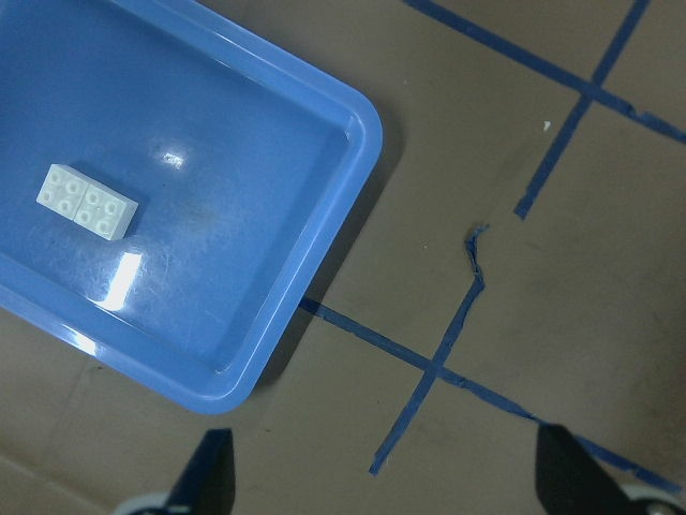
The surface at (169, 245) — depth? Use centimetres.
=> It's 39.5cm away.
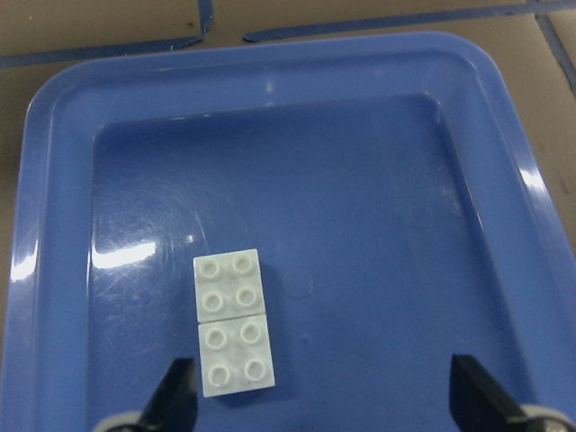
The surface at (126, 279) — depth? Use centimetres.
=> It's 22.4cm away.
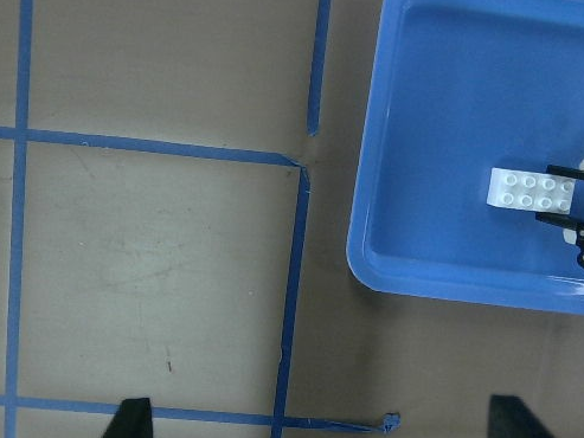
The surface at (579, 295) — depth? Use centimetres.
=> It's 48.8cm away.
